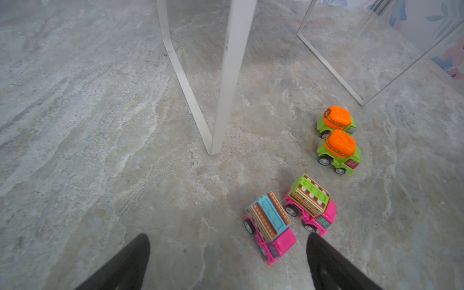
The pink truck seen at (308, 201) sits 90 mm from the gripper's fingertips.
